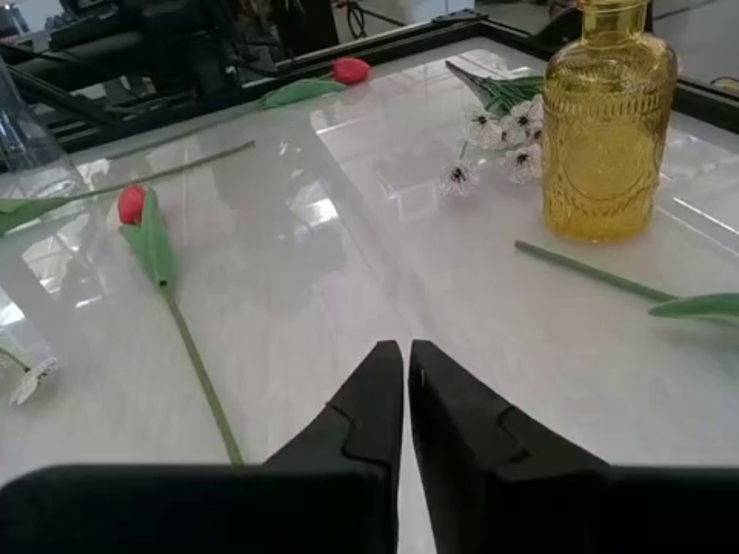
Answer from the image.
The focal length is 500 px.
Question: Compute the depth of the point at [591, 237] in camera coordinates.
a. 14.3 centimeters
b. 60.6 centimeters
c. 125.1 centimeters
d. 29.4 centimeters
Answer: d. 29.4 centimeters

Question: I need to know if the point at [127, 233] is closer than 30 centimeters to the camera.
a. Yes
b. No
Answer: b. No

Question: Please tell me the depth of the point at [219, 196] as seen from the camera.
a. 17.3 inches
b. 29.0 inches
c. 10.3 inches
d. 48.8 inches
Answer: a. 17.3 inches

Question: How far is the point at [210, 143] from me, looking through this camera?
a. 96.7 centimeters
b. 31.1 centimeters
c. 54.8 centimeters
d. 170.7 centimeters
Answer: c. 54.8 centimeters

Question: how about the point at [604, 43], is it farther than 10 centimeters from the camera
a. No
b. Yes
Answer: b. Yes

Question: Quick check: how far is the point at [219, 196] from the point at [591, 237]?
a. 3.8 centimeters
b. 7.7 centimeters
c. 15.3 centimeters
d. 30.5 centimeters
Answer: d. 30.5 centimeters

